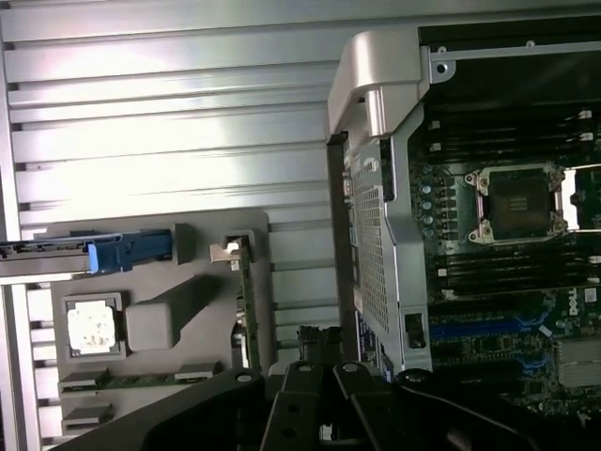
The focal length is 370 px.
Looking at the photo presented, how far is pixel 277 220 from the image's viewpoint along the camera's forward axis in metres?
0.370

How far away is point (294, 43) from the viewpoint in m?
0.364

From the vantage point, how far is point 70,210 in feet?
1.212

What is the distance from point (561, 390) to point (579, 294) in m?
0.096

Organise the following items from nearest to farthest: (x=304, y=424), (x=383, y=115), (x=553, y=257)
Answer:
(x=304, y=424)
(x=383, y=115)
(x=553, y=257)

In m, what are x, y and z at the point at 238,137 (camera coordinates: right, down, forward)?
(-0.060, -0.092, 0.368)

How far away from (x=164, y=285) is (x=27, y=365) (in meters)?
0.166

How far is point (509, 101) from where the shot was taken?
0.334 m

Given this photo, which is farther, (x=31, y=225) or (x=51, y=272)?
(x=31, y=225)

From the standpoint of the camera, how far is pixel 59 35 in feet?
1.197

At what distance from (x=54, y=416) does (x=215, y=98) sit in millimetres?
363

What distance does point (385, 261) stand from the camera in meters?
0.222

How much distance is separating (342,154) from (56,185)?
28.7 cm

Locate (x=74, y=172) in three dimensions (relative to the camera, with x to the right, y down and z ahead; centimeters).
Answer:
(-22.6, -5.8, 36.8)

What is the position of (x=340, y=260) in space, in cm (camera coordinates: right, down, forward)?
(3.9, 2.9, 35.5)

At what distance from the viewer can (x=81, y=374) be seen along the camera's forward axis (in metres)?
0.354

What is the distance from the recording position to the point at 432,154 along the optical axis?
1.145 feet

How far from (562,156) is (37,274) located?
1.451 feet

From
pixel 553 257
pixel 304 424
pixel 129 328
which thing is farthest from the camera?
pixel 553 257

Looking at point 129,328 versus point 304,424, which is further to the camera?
point 129,328

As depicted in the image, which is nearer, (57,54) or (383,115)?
(383,115)

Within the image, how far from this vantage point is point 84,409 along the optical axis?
0.360m

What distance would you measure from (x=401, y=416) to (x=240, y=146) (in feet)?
1.061
